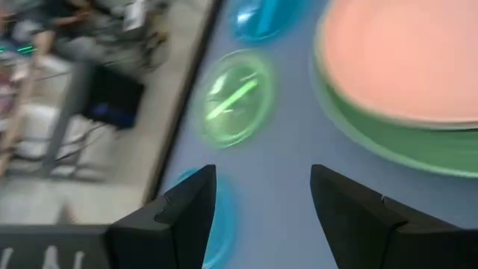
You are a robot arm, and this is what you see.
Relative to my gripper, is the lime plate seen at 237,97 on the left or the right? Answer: left
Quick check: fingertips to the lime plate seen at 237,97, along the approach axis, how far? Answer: 28.7 centimeters
